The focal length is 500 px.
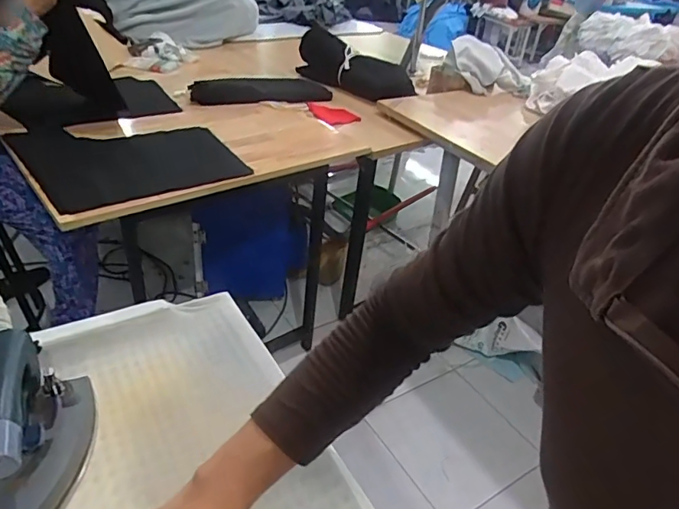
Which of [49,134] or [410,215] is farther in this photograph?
[410,215]

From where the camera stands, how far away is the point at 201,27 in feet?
6.89

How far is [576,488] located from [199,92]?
5.143ft

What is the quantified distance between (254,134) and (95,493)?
1094 mm

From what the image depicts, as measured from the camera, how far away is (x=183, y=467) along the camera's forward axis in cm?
55.4

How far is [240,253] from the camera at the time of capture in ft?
6.27

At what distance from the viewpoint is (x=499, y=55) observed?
1.79m

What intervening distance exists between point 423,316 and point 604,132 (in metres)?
0.23

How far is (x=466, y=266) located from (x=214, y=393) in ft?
1.32

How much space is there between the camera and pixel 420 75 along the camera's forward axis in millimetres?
1982

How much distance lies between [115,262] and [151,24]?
100.0cm

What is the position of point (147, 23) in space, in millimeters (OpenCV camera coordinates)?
(-772, -929, 2019)

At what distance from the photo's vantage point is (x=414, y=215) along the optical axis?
2629 millimetres

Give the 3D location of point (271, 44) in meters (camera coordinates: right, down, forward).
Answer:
(-0.313, -0.971, 2.325)

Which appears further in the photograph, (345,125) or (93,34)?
(93,34)

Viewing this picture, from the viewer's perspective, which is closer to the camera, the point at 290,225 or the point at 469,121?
the point at 469,121

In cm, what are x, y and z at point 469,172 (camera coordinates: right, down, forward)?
(67.5, -42.5, 260.3)

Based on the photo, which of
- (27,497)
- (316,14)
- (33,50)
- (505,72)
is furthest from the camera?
(316,14)

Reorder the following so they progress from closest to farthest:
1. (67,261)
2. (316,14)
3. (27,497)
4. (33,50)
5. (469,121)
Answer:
(27,497)
(33,50)
(67,261)
(469,121)
(316,14)

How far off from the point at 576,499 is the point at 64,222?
3.258 feet

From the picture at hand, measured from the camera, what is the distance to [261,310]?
1931 mm

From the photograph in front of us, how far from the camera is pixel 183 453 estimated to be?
0.56 meters

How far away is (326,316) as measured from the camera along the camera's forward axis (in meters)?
2.23
